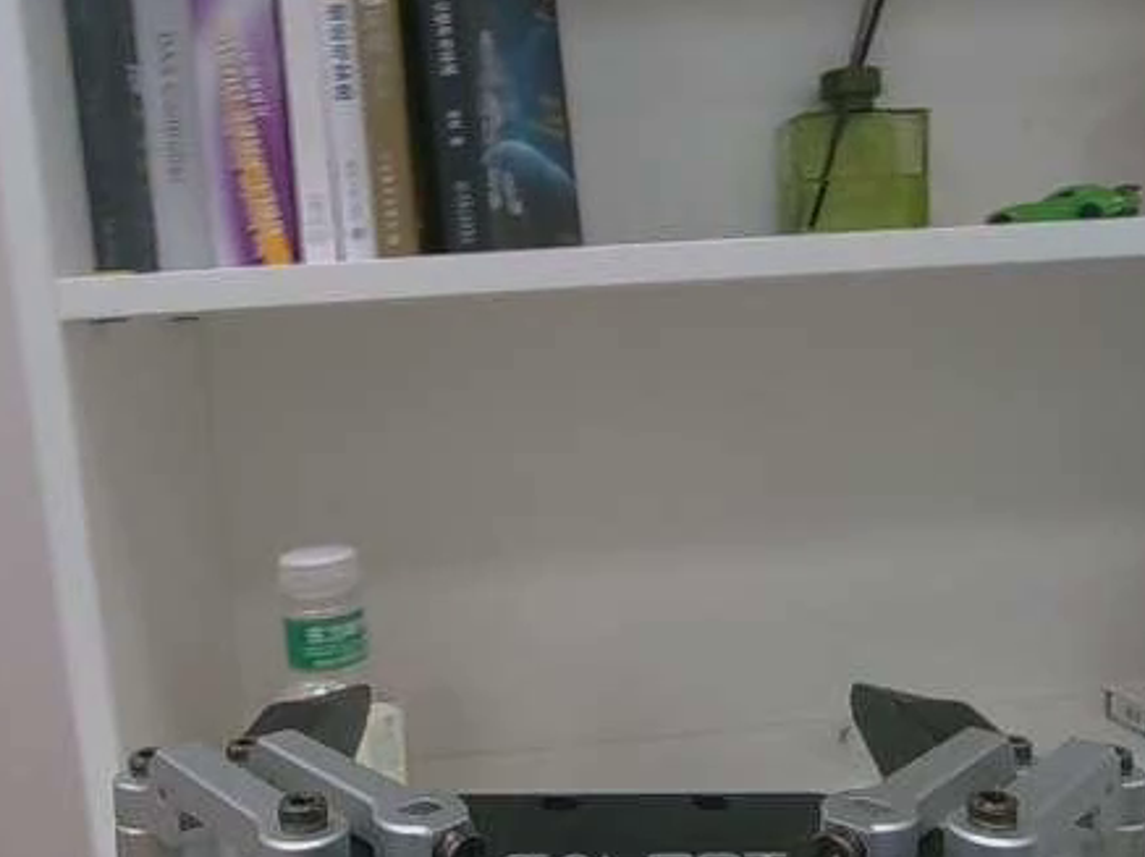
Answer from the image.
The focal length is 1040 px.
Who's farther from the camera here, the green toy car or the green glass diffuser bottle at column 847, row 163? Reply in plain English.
Of the green toy car and the green glass diffuser bottle at column 847, row 163, the one sitting further away is the green glass diffuser bottle.

